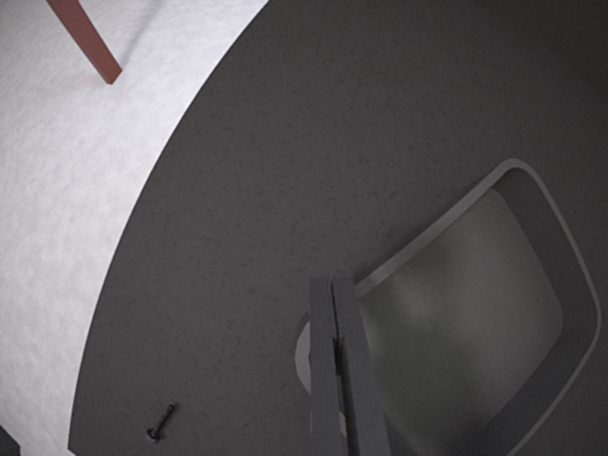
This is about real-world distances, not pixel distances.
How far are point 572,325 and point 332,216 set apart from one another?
0.291 meters

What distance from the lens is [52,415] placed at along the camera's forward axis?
28.46 inches

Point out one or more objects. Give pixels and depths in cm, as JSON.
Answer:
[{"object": "bin", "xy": [474, 320], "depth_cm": 22.1}, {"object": "bolt", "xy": [161, 422], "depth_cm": 18.5}]

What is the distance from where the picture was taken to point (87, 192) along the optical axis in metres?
0.934

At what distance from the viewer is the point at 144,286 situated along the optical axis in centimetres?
21.7

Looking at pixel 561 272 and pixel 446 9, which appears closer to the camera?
pixel 561 272

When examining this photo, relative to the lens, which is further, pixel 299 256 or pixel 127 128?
pixel 127 128

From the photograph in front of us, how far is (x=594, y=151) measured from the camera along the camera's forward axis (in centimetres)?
28.2

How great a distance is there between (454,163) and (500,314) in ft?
0.499

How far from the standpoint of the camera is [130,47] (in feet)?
3.603

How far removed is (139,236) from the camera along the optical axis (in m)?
0.226

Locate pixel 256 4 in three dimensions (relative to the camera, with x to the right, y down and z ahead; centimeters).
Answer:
(-24.6, -114.6, 117.9)

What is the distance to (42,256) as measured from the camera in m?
0.866

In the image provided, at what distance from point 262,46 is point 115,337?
32.5 centimetres

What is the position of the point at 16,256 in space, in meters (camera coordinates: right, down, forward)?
(-1.289, 0.130, 0.854)

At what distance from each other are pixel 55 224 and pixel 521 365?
1.424 m

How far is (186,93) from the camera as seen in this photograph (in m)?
1.039

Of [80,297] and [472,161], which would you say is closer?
[472,161]
